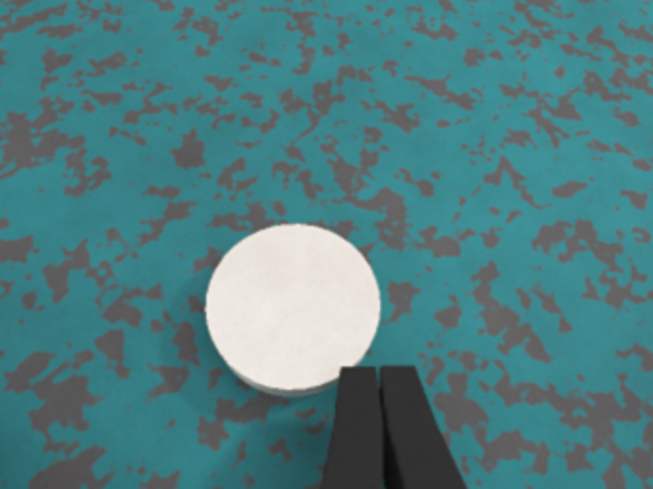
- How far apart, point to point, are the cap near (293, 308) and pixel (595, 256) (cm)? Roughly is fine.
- 11 cm
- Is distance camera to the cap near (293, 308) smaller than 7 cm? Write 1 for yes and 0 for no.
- 0
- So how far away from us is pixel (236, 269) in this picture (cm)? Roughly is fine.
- 15 cm
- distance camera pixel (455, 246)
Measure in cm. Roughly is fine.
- 17 cm
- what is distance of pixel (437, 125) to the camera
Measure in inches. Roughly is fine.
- 8 in
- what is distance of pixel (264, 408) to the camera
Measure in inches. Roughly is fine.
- 6 in
